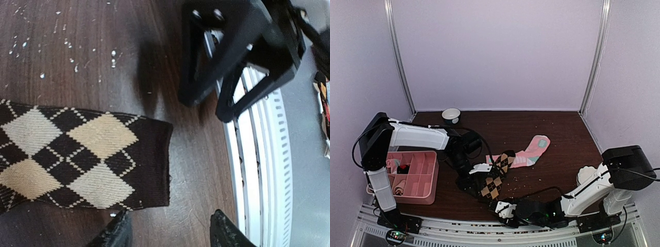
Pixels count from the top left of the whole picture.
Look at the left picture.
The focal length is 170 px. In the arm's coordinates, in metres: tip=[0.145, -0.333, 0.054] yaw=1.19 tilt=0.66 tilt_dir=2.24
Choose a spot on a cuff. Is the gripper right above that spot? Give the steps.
Cuff: pixel (150, 159)
Spot straight below the gripper: (150, 199)
Offset right in the image ≈ 0.000 m
Offset up in the image ≈ 0.033 m
Image right, in the arm's axes = (cos(yaw), sin(yaw)) = (cos(1.19), sin(1.19)) = (0.372, 0.928)
Image up, in the arm's axes = (-sin(yaw), cos(yaw)) = (-0.928, 0.372)
Move = offset right * image right + offset up * image up = 0.000 * (0.372, 0.928) + 0.033 * (-0.928, 0.372) = (-0.031, 0.012) m
Goal = tip + move = (0.145, -0.333) + (-0.031, 0.012) = (0.114, -0.321) m
Length of the move = sqrt((-0.031)^2 + 0.012^2) = 0.033 m
Lined up (within 0.02 m)? 0.033 >= 0.02, so no
